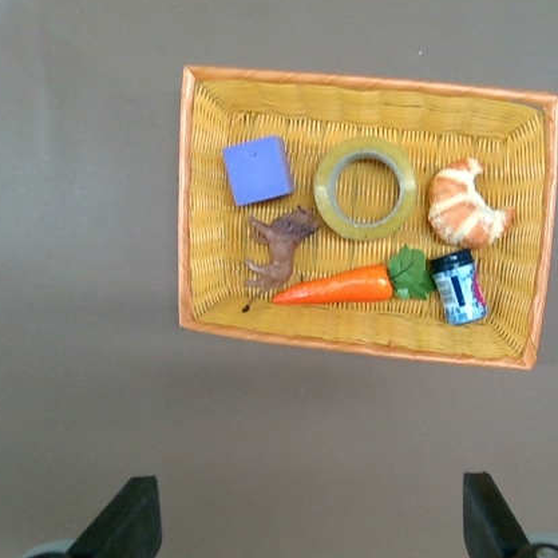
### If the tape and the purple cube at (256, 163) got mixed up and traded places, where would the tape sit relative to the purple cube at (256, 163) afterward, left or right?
Left

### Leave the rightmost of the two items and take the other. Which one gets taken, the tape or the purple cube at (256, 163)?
The purple cube

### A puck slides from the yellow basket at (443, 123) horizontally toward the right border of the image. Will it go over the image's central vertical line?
No

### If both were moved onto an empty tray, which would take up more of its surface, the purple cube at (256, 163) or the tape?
The tape

